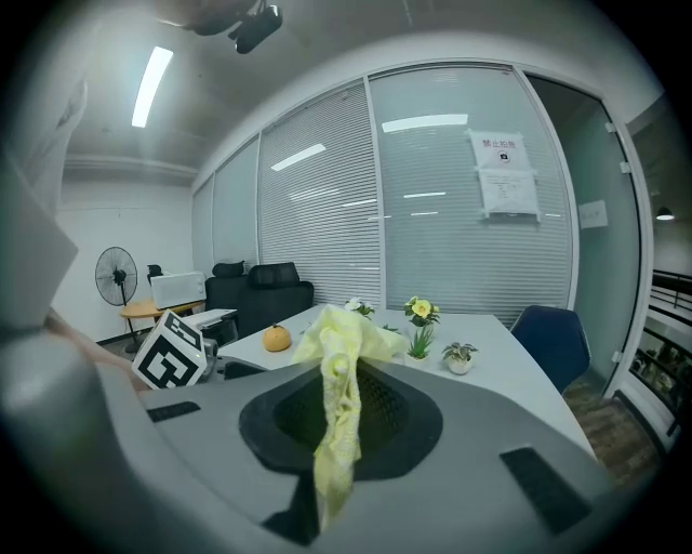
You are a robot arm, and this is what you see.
1. Which is closer: the spot at (390, 222), the spot at (220, 306)? Reply in plain English.
Comparing the spot at (390, 222) with the spot at (220, 306), the nearer to the camera is the spot at (390, 222).
2. Which is closer: the spot at (205, 236), the spot at (194, 248)? Reply in plain English.
Comparing the spot at (205, 236) with the spot at (194, 248), the nearer to the camera is the spot at (205, 236).
3. Which is closer: the spot at (292, 212), the spot at (296, 378)? Reply in plain English.
Comparing the spot at (292, 212) with the spot at (296, 378), the nearer to the camera is the spot at (296, 378).
4. Please tell me the depth of the spot at (355, 308) as seen from the camera. Reply in plain English.
The spot at (355, 308) appears at a camera distance of 56.5cm.
